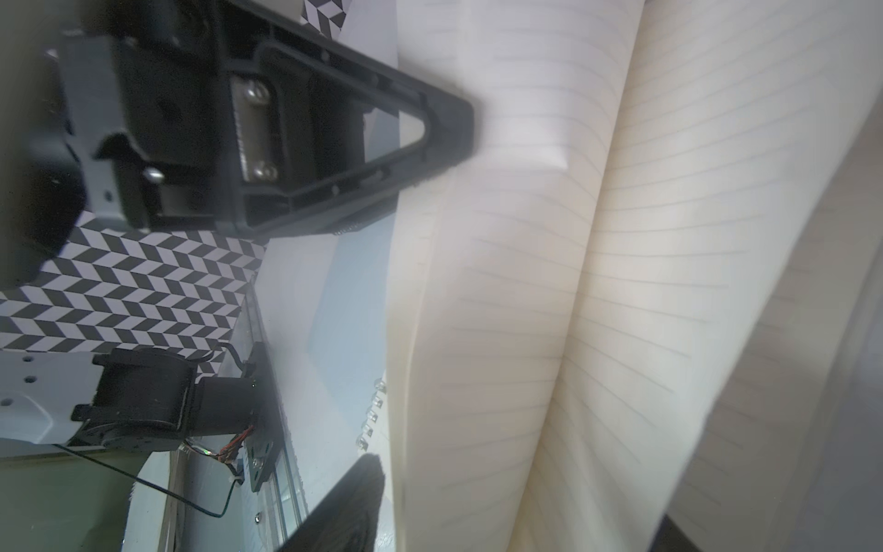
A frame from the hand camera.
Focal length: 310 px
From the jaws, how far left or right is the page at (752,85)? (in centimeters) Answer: right by 7.9
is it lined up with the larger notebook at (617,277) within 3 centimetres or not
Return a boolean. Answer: False
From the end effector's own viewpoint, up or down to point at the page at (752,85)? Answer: up
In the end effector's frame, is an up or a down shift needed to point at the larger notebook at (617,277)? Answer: up
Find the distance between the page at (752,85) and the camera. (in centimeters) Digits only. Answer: 8.5
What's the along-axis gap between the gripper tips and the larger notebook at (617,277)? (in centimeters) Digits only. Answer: 3.3
